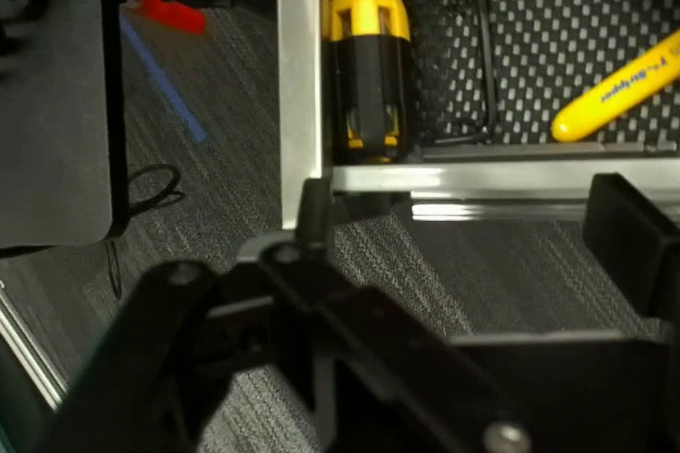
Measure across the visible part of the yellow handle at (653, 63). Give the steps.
Actual span ≈ 1.6 cm
Opposite edges: (645, 51), (667, 85)
Span in pixels = √((667 - 645)² + (85 - 51)²) = 40 px
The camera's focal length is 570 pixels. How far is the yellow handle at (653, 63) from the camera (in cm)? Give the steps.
Distance from the camera = focal length · actual span / span in pixels = 570 · 1.6 / 40 = 22.8 cm
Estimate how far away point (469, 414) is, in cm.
6.8
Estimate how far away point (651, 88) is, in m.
0.226
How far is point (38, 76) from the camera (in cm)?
34.9
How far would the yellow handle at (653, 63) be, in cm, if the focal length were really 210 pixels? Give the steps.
Distance from the camera = focal length · actual span / span in pixels = 210 · 1.6 / 40 = 8.4 cm
